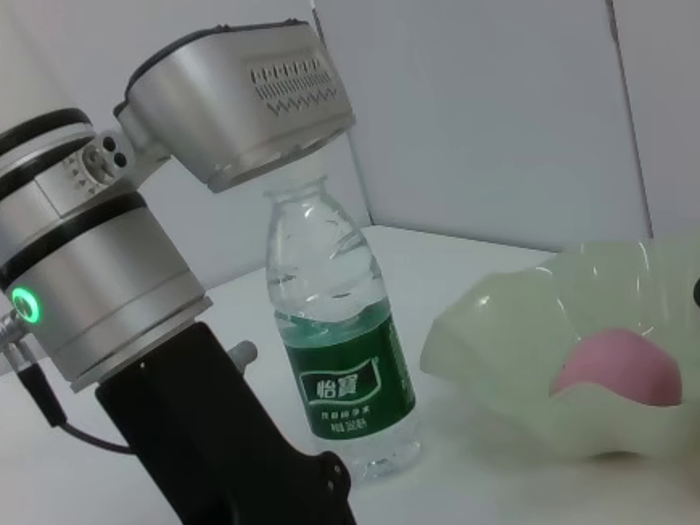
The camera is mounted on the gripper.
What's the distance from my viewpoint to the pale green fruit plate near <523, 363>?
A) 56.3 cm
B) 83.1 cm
A

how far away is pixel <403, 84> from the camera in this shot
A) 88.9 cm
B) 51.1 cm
A

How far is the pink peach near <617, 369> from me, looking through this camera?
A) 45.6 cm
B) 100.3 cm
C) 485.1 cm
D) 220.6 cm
A

